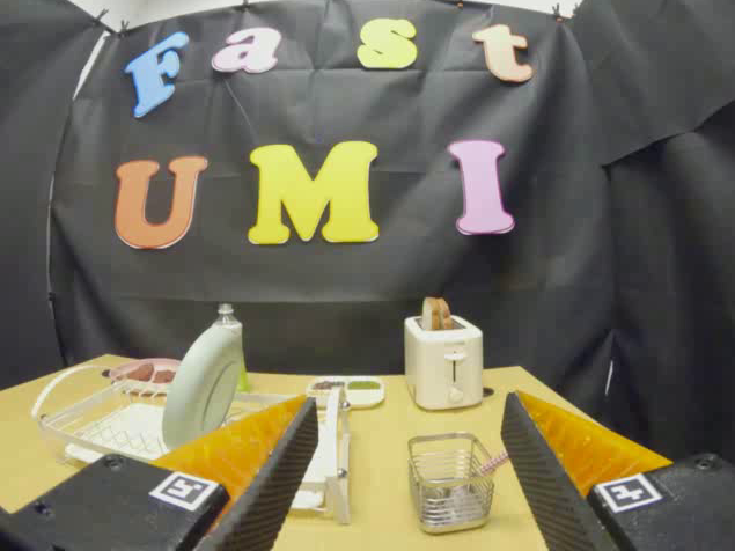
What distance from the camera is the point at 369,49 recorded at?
0.975 metres

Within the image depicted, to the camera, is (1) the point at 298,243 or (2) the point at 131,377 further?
(1) the point at 298,243

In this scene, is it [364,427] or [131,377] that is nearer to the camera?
[364,427]

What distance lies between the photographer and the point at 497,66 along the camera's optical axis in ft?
3.173

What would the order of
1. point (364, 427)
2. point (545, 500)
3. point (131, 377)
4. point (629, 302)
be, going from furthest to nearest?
point (629, 302) → point (131, 377) → point (364, 427) → point (545, 500)

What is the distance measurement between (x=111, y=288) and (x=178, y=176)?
45.6cm

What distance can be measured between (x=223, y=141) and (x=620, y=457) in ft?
3.825

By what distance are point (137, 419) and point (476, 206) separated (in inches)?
39.23

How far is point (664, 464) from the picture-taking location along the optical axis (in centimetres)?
6.6

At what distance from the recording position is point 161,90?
96.7 centimetres

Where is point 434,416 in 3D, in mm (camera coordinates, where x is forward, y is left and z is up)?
(627, -114, -295)

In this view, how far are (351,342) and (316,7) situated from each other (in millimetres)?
1268

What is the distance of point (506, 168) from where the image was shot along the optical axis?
98.1 cm

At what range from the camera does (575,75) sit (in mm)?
931

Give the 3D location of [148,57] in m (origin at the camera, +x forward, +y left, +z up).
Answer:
(0.949, 0.855, 0.879)

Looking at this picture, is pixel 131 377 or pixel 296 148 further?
pixel 296 148

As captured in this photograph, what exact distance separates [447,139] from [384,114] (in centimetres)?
20.4

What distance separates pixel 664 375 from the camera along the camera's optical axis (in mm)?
700

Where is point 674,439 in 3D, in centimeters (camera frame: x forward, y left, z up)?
(61.3, -75.6, -51.3)

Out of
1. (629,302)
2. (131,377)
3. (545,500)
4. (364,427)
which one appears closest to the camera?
(545,500)

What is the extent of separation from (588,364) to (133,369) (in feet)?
4.195

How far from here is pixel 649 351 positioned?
2.537ft

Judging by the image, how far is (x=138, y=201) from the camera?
986mm
